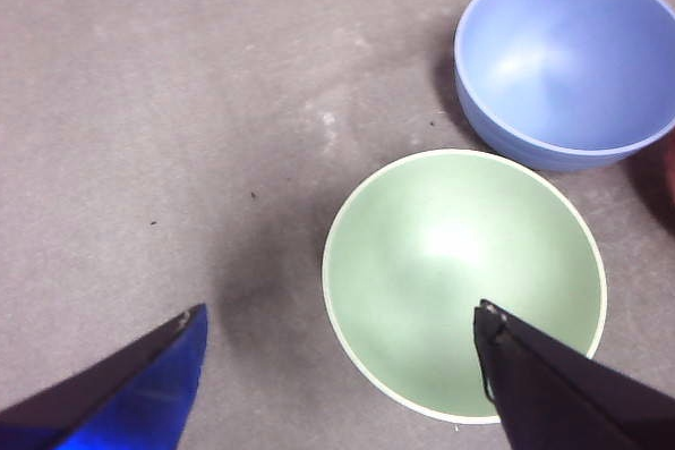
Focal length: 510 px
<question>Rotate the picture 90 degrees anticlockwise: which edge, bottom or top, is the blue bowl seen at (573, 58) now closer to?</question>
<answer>Top</answer>
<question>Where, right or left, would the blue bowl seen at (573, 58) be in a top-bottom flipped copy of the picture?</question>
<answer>Right</answer>
